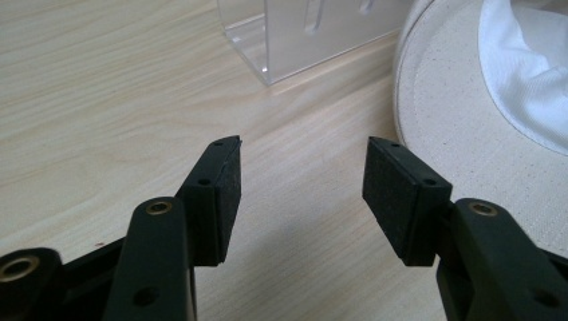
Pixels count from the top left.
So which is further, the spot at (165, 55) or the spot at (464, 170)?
The spot at (165, 55)
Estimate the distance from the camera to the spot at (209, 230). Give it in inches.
2.9 inches
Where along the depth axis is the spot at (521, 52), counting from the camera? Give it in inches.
6.3 inches
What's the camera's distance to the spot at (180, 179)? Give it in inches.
5.8 inches
